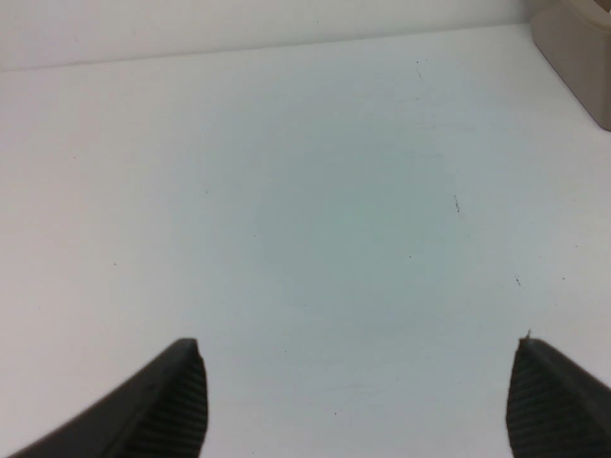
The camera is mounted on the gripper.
(1) I want to know how far the spot at <604, 235> is from the camera. I need it in cm.
Solution: That's 31.9 centimeters.
(2) Tell me the distance from the viewpoint to the spot at <84, 330>. I need it in cm.
Solution: It's roughly 31.1 centimeters from the lens.
(3) Is the spot at <51, 311> more in the foreground than the spot at <210, 383>? Yes or no?
Solution: No.
(4) Is the spot at <483, 69> more in the foreground than the spot at <69, 258>? Yes or no?
Solution: No.
(5) From this vantage point, how far off is the spot at <449, 97>? I need it in cm.
Solution: I'd say 44.8 centimeters.
(6) Can you estimate how far the spot at <210, 383> is from the spot at <51, 311>? I need it in cm.
Solution: Close to 10.7 centimeters.
